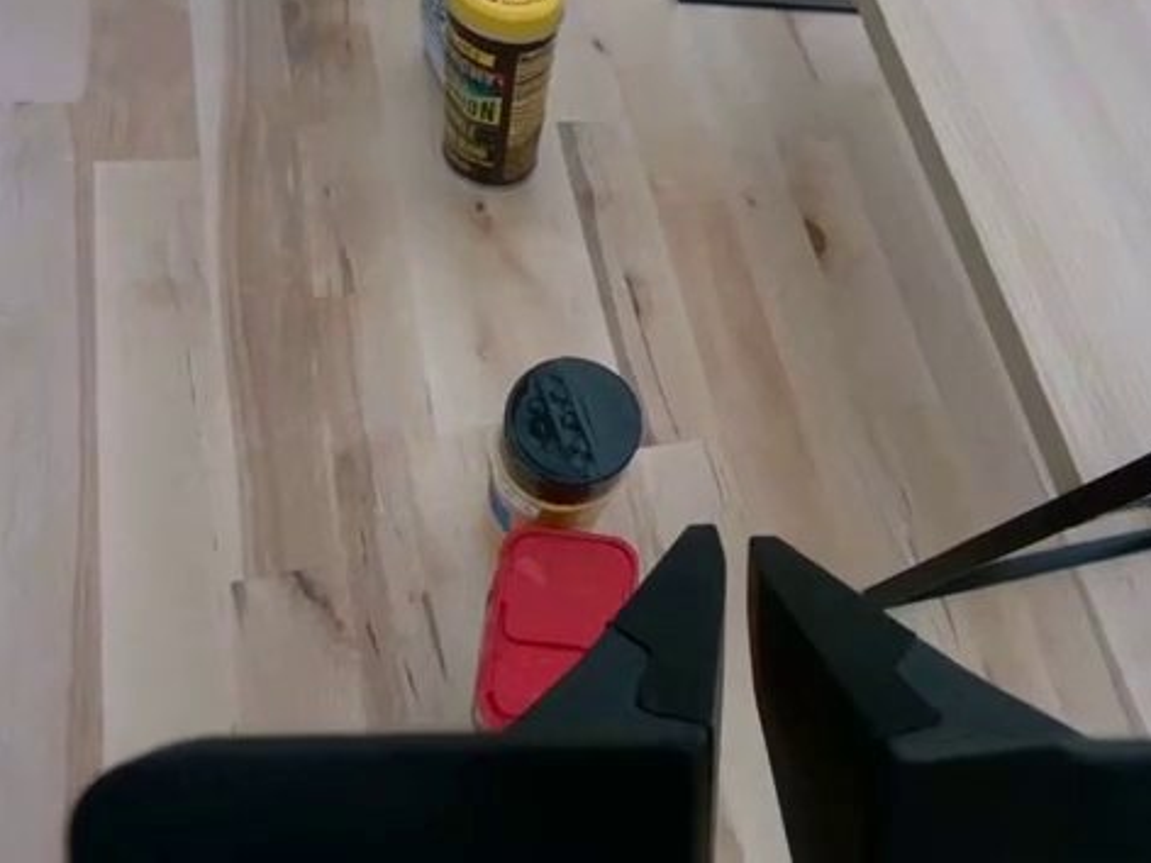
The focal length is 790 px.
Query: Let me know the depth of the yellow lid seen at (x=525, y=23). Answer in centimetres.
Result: 32.3 centimetres
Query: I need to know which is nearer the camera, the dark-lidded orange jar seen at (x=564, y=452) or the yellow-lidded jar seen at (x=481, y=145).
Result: the dark-lidded orange jar
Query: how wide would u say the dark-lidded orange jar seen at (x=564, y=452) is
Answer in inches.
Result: 1.8 inches
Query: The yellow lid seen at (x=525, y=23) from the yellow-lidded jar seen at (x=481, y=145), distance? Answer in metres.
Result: 0.077 metres
